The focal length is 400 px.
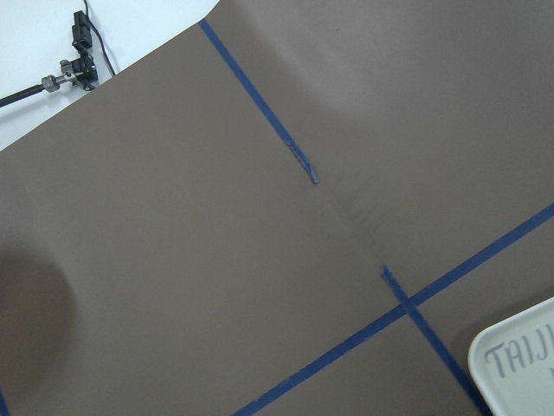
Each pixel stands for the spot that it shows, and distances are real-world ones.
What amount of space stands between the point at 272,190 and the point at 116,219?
17.6 cm

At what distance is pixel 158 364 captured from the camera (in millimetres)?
397

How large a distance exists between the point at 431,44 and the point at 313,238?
9.65 inches

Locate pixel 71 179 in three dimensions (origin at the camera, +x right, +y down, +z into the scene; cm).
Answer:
(-23.8, -3.5, 46.5)

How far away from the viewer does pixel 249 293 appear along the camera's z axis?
0.399 m

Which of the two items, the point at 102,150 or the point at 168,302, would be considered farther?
the point at 102,150

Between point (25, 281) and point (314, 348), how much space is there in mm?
324

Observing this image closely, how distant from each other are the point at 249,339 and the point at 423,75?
32.4 cm

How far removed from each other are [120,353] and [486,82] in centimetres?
46.2

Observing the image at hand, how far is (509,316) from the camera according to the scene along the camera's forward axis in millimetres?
356

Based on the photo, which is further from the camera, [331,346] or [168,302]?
[168,302]

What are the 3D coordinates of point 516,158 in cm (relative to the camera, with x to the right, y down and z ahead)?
(23.0, -5.0, 38.8)

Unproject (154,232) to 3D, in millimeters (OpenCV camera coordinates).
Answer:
(-132, 24, 432)

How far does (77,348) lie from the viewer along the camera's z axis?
41.5cm

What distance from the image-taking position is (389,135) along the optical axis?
415 mm

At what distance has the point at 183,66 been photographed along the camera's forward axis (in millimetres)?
478

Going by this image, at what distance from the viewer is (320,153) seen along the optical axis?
42.3 centimetres

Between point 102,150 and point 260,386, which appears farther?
point 102,150

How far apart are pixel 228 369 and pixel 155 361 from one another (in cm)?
7.5

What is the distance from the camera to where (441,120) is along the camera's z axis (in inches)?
16.13

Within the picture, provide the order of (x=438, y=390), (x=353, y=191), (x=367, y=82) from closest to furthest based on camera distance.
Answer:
(x=438, y=390) → (x=353, y=191) → (x=367, y=82)

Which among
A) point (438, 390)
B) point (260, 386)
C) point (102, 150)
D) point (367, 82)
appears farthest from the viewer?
point (102, 150)

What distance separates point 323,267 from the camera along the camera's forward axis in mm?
394
